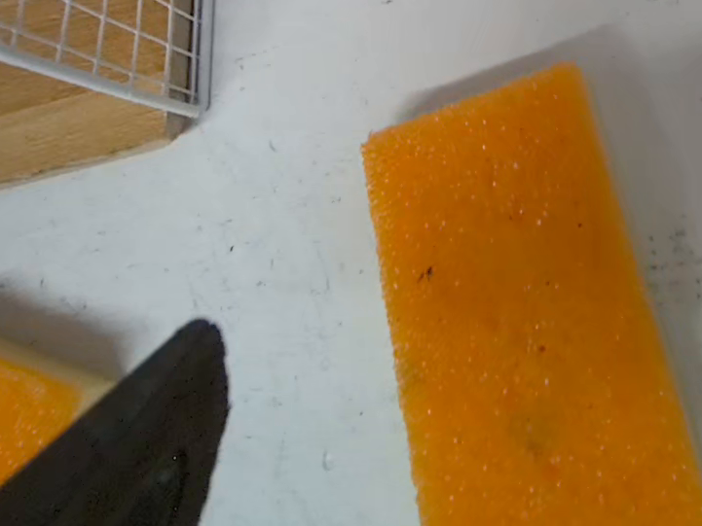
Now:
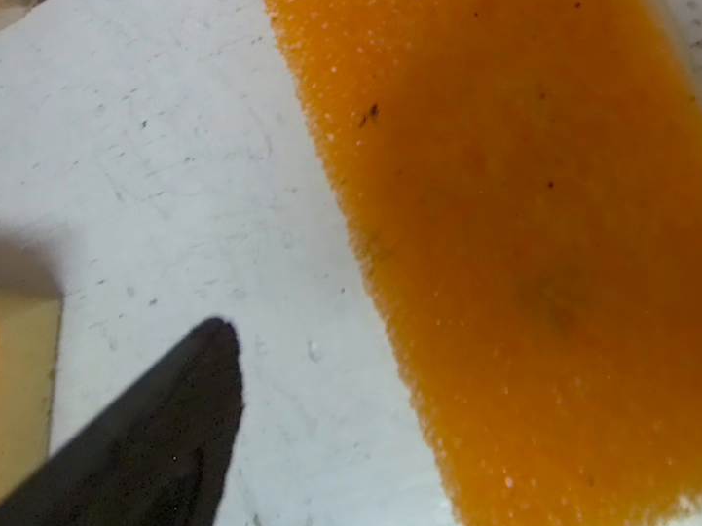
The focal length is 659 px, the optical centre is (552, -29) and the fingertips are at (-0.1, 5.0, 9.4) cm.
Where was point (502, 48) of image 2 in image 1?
[526, 244]
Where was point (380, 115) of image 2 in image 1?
[432, 275]
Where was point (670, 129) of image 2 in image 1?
[626, 323]
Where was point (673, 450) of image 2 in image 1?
out of view
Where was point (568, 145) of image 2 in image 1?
[558, 322]
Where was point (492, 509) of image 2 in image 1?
out of view
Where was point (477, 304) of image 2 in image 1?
[477, 429]
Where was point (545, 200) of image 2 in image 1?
[537, 359]
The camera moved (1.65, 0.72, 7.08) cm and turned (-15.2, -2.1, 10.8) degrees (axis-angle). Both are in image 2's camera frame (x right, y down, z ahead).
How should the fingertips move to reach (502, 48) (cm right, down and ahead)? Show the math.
Match in image 1: (526, 244)
Lens distortion: small
Without the rotation = (526, 244) rotated by (15.2, 2.1, -10.8) degrees = (583, 54)
Shift in x = 583 - 502 = 81 px
Pixels from centre = 583 - 552 = 31 px
Depth = (focal length * move right - pixels from centre * move ahead) / shift = (659 * 1.65 - 31 * 7.08) / 81 = (1087.35 - 219.48) / 81 = 867.87 / 81 = 10.7 cm
Right of the camera = (x - centre x) * depth / focal length = (502 - 552) * 10.7 / 659 = -0.8 cm
Down from the camera = (y - centre y) * depth / focal length = (48 - (-29)) * 10.7 / 659 = 1.3 cm
From the fingertips = (right, down, depth) - fingertips = (-0.8, 1.3, 10.7) - (-0.1, 5.0, 9.4) = (-0.7, -3.7, 1.3) cm
Would closing now pinch that exact spot? no
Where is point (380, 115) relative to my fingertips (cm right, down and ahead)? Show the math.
Match in image 1: (432, 275)
Lens distortion: small
Without the rotation = (432, 275) rotated by (15.2, 2.1, -10.8) degrees = (504, 95)
Shift in x = 504 - 380 = 124 px
Pixels from centre = 504 - 552 = -48 px
Depth = (focal length * move right - pixels from centre * move ahead) / shift = (659 * 1.65 - (-48) * 7.08) / 124 = (1087.35 - (-339.84)) / 124 = 1427.19 / 124 = 11.5 cm
Right of the camera: about -3.0 cm
Down from the camera: about 2.3 cm
From the fingertips = (right, down, depth) - fingertips = (-3.0, 2.3, 11.5) - (-0.1, 5.0, 9.4) = (-2.9, -2.7, 2.1) cm
Would closing now pinch that exact spot? no
